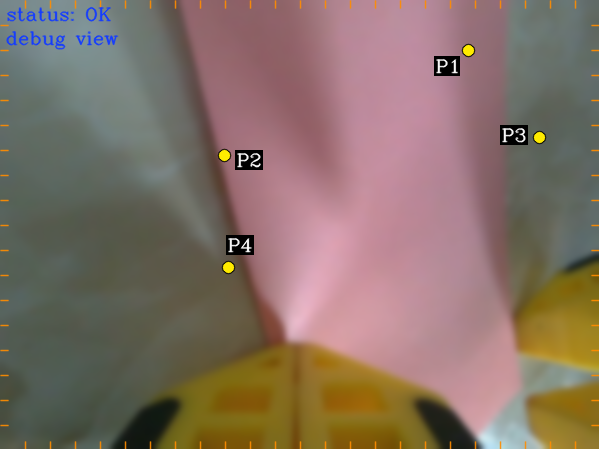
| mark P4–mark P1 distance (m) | 0.090 |
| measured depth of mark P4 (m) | 0.080 |
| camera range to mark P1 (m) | 0.104 |
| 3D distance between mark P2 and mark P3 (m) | 0.120 |
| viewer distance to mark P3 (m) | 0.133 |
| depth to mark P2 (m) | 0.074 |
